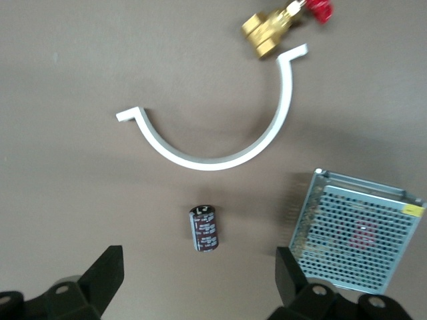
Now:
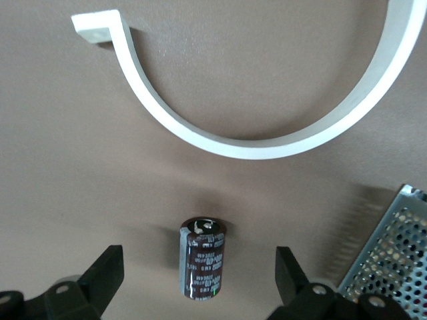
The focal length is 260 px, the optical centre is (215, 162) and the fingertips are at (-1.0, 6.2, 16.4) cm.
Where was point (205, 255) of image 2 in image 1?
[204, 225]
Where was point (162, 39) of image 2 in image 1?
[163, 110]
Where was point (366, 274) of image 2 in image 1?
[303, 225]
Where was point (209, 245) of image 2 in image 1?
[205, 219]
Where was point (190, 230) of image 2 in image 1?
[194, 213]
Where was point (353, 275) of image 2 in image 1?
[298, 227]
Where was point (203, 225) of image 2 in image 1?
[201, 209]
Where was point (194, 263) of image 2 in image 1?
[199, 230]
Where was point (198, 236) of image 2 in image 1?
[198, 215]
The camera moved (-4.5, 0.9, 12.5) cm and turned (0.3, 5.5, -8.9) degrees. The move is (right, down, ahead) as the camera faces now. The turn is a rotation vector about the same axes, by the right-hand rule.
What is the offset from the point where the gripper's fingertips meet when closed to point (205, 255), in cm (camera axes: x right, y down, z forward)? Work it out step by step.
Same point in image 1: (204, 225)
Lens distortion: small
Corrected for the turn = (204, 225) rotated by (-0.3, -5.5, 8.9) degrees = (169, 223)
Shift in x = 169 - 205 = -36 px
Pixels from centre = 169 - 215 = -46 px
Depth = (focal length * move right - pixels from centre * move ahead) / shift = (260 * (-4.5) - (-46) * 12.5) / (-36) = (-1170 - (-575)) / (-36) = -595 / (-36) = 16.5 cm
Right of the camera = (x - centre x) * depth / focal length = (205 - 215) * 16.5 / 260 = -0.6 cm
Down from the camera = (y - centre y) * depth / focal length = (255 - 162) * 16.5 / 260 = 5.9 cm
From the fingertips = (right, down, depth) - fingertips = (-0.6, 5.9, 16.5) - (-1.0, 6.2, 16.4) = (0.4, -0.3, 0.1) cm
Would the fingertips close on that exact spot? yes
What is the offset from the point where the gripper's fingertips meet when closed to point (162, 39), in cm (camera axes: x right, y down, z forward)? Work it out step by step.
Same point in image 1: (163, 110)
Lens distortion: small
Corrected for the turn = (163, 110) rotated by (-0.3, -5.5, 8.9) degrees = (145, 101)
Shift in y = 101 - 39 = 62 px
Pixels from centre = 101 - 162 = -61 px
Depth = (focal length * move down - pixels from centre * move ahead) / shift = (260 * 0.9 - (-61) * 12.5) / 62 = (234 - (-762.5)) / 62 = 996.5 / 62 = 16.1 cm
Right of the camera = (x - centre x) * depth / focal length = (162 - 215) * 16.1 / 260 = -3.3 cm
Down from the camera = (y - centre y) * depth / focal length = (39 - 162) * 16.1 / 260 = -7.6 cm
From the fingertips = (right, down, depth) - fingertips = (-3.3, -7.6, 16.1) - (-1.0, 6.2, 16.4) = (-2.3, -13.8, -0.3) cm
Would the fingertips close on that exact spot? no
